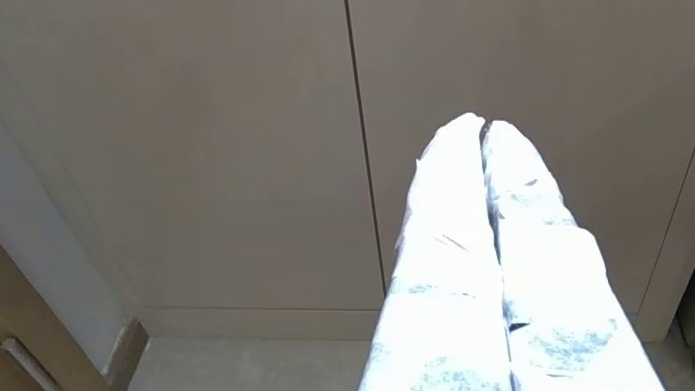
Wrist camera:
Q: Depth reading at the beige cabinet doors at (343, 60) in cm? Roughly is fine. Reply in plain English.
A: From the viewpoint of this photo, the beige cabinet doors at (343, 60) is 81 cm away.
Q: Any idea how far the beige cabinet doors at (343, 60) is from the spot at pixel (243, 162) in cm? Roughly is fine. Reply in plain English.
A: The vector from the beige cabinet doors at (343, 60) to the spot at pixel (243, 162) has a length of 24 cm.
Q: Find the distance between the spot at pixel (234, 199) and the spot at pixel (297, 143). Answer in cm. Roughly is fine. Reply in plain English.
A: The segment joining the spot at pixel (234, 199) and the spot at pixel (297, 143) has a length of 16 cm.
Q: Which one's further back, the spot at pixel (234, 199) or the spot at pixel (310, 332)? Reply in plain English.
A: When the spot at pixel (234, 199) and the spot at pixel (310, 332) are compared by camera distance, the farther is the spot at pixel (310, 332).
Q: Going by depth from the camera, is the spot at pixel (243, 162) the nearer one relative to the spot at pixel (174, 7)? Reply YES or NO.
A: NO
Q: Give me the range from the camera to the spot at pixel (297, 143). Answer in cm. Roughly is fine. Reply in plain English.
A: The camera sees the spot at pixel (297, 143) at a depth of 92 cm.
